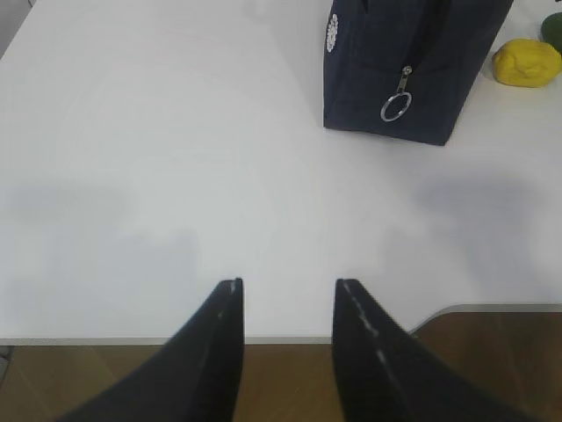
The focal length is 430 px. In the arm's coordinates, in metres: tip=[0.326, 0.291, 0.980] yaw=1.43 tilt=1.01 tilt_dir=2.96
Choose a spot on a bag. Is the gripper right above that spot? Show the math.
Bag: pixel (408, 61)
Where the gripper would land: (272, 415)
Offset right in the picture ≈ 0.076 m
Offset up in the picture ≈ 0.181 m
Picture right, in the arm's axes = (cos(yaw), sin(yaw)) = (cos(1.43), sin(1.43)) = (0.140, 0.990)
Picture up, in the arm's axes = (-sin(yaw), cos(yaw)) = (-0.990, 0.140)
Move = offset right × picture right + offset up × picture up = 0.076 × (0.140, 0.990) + 0.181 × (-0.990, 0.140) = (-0.169, 0.101) m
Target = tip + move = (0.326, 0.291) + (-0.169, 0.101) = (0.157, 0.392) m
Distance to move = √((-0.169)² + 0.101²) = 0.197 m
Lined up (within 0.02 m)? 0.197 ≥ 0.02, so no
